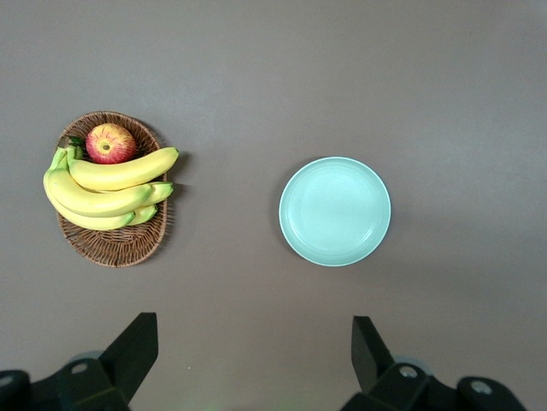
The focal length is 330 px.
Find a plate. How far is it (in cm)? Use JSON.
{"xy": [333, 211], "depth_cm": 61.1}
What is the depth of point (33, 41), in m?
0.578
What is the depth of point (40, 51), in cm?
58.1
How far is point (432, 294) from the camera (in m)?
0.636
